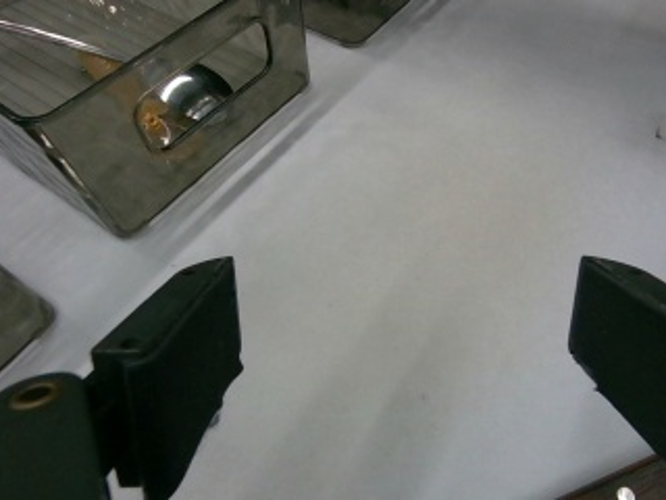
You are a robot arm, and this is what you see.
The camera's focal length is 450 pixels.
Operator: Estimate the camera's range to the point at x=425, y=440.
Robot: The point at x=425, y=440 sits about 0.169 m away.
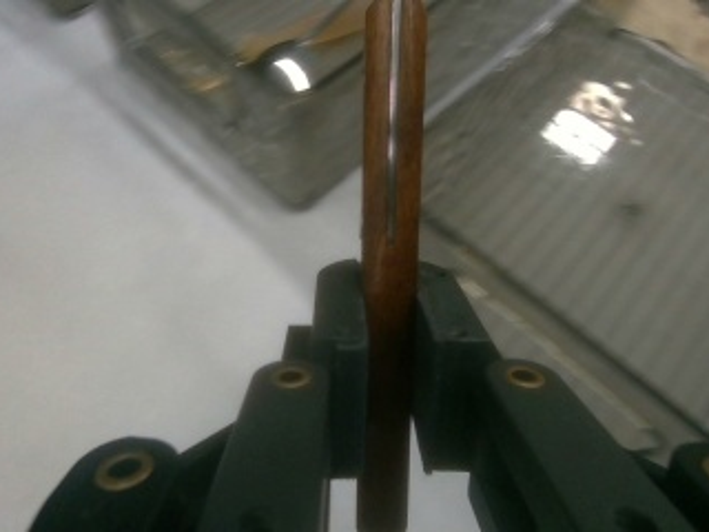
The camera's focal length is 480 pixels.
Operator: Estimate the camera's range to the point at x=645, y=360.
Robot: The point at x=645, y=360 sits about 0.217 m away.
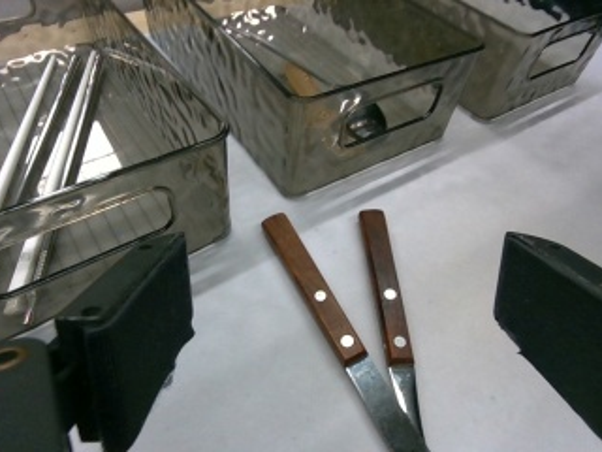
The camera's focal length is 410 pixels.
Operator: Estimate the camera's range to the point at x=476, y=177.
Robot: The point at x=476, y=177 sits about 0.294 m away.
